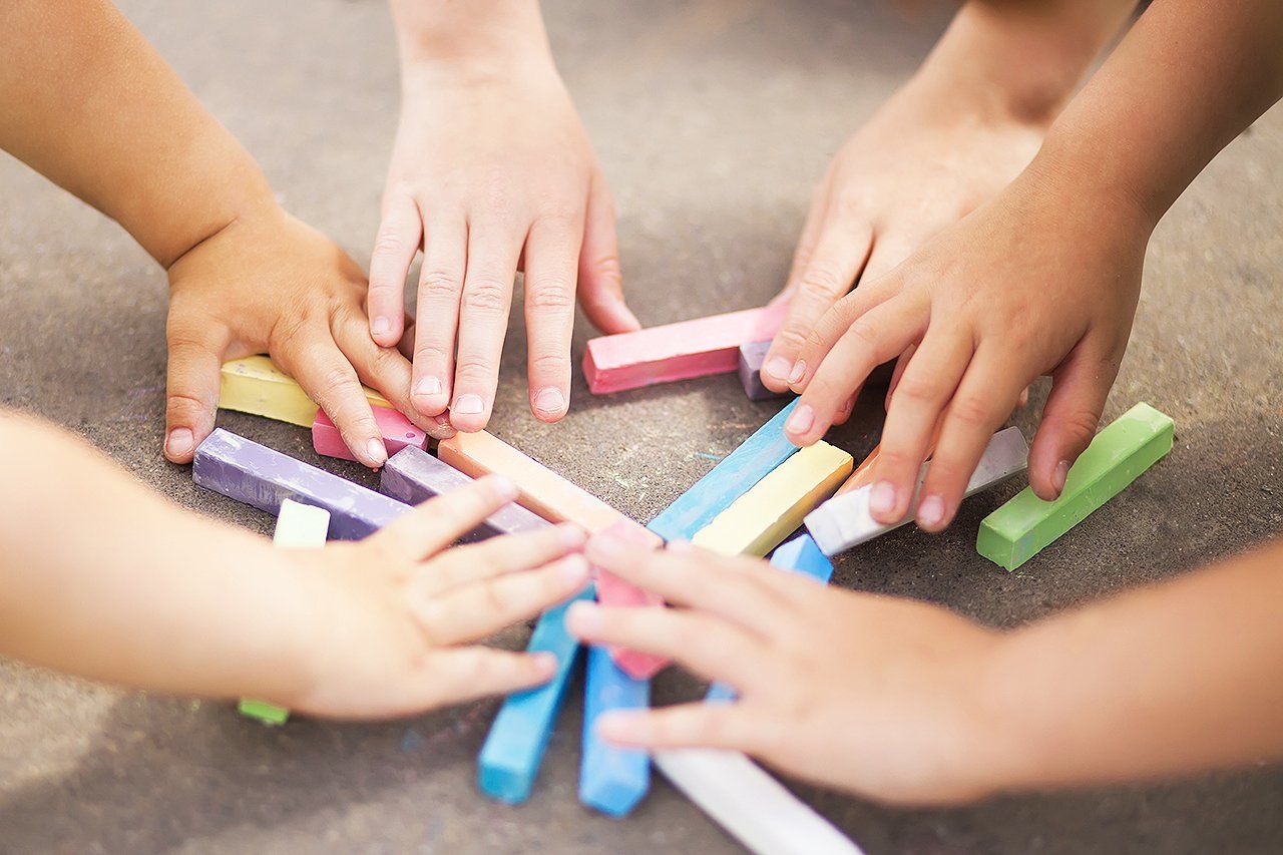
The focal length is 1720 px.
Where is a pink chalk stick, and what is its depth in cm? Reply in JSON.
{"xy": [677, 350], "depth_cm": 57.4}
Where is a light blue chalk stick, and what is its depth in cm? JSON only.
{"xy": [529, 716], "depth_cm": 45.8}
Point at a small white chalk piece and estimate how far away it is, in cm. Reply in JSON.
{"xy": [861, 525], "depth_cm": 49.8}
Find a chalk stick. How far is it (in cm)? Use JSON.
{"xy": [289, 538], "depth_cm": 49.5}
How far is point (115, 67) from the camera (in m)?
0.563
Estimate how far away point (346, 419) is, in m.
0.534
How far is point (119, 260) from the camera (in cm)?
62.3
